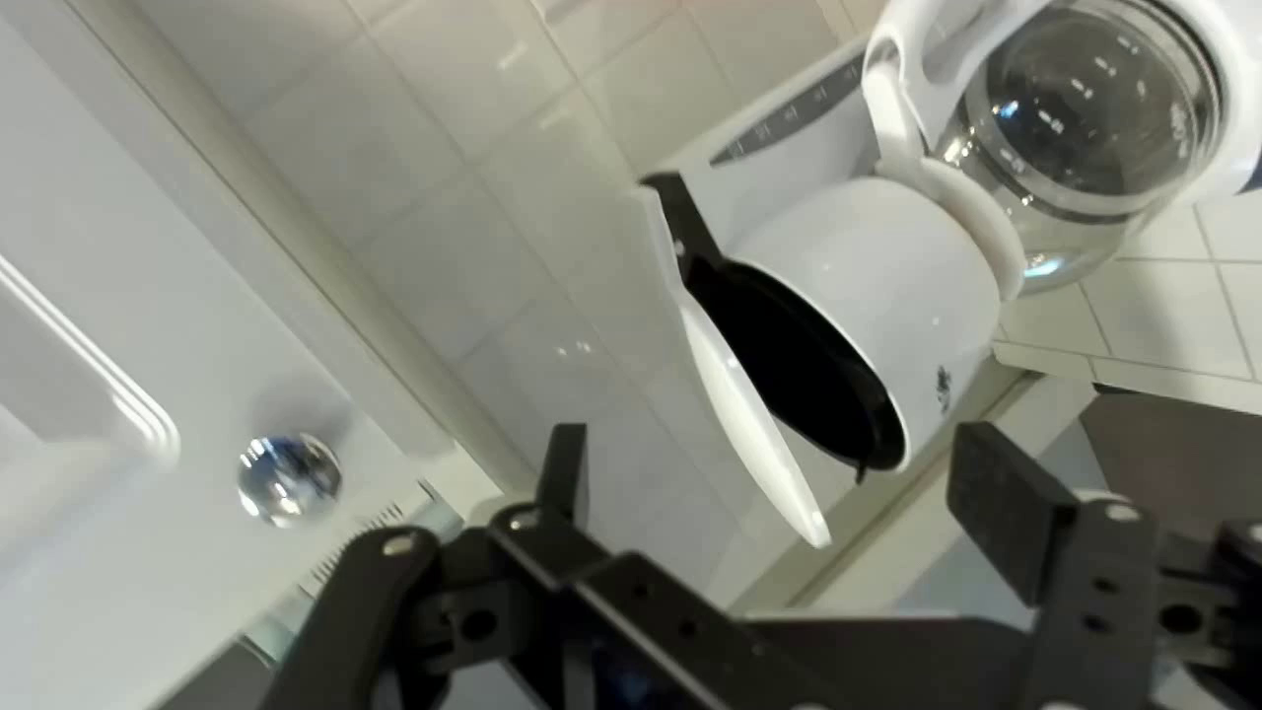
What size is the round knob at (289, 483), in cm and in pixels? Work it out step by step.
Real span ≈ 3.0 cm
Endpoints: (286, 436), (293, 523)
Apparent span = √((293 - 286)² + (523 - 436)²) = 87 px
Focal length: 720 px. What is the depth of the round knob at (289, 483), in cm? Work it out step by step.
Depth = focal length · real span / apparent span = 720 · 3.0 / 87 = 24.8 cm
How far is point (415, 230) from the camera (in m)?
0.547
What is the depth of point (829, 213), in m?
0.362
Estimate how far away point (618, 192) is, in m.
0.599
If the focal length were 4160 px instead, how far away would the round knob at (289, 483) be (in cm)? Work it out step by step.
Depth = focal length · real span / apparent span = 4160 · 3.0 / 87 = 143.4 cm
